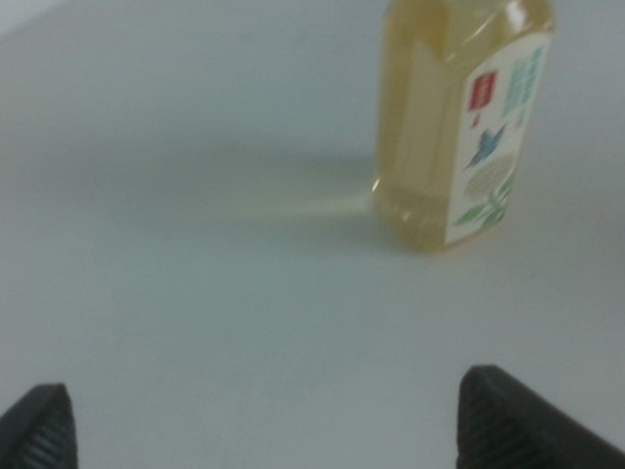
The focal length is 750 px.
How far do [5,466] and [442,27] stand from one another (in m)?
0.253

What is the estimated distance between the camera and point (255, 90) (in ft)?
1.608

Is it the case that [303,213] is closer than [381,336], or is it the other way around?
[381,336]

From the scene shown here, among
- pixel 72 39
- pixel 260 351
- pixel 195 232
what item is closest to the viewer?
pixel 260 351

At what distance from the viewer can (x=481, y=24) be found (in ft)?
0.965

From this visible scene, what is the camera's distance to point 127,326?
1.247ft

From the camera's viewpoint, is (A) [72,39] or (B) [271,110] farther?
(A) [72,39]

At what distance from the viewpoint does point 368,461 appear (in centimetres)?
32.8

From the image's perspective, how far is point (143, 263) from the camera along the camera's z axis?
0.406 m

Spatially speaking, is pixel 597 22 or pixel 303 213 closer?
pixel 303 213

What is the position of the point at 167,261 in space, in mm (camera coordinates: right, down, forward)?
(-79, 15, 405)

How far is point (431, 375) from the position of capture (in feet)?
1.159

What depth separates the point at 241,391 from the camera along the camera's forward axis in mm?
353

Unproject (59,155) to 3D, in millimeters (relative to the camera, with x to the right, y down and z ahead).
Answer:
(-160, -50, 466)

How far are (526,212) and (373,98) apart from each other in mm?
124

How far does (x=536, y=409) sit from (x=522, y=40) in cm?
22.9

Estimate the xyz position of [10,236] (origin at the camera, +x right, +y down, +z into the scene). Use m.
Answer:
(-0.175, 0.001, 0.425)

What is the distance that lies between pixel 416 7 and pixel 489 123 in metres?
0.062

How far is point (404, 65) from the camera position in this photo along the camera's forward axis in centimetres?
32.0

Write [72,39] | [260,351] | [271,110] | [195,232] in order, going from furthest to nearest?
[72,39] → [271,110] → [195,232] → [260,351]

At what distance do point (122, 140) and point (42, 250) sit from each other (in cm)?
9.3

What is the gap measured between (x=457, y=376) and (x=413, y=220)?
0.083m

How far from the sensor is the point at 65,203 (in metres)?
0.438
